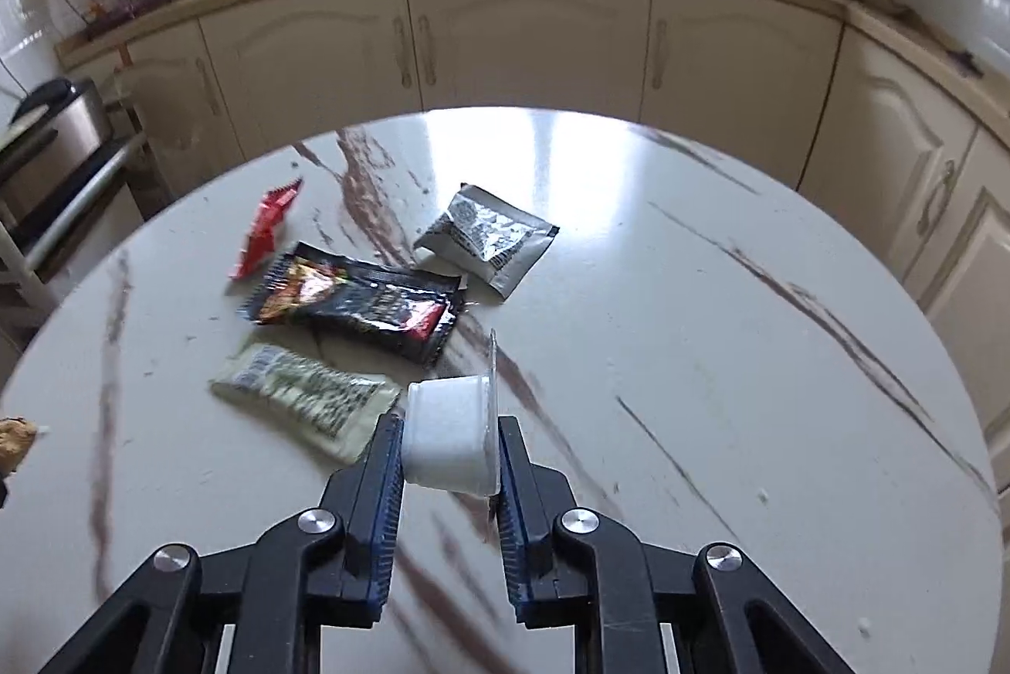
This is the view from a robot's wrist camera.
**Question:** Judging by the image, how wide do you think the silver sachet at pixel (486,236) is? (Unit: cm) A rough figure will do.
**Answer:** I'd say 5 cm.

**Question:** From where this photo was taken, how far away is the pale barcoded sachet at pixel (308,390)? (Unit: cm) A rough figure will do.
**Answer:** Roughly 18 cm.

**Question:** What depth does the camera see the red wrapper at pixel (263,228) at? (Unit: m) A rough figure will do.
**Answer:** It's roughly 0.23 m from the lens.

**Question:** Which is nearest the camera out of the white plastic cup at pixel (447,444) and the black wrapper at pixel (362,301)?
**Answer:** The white plastic cup, I think.

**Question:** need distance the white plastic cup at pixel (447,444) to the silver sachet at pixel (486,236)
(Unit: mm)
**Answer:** Roughly 136 mm.

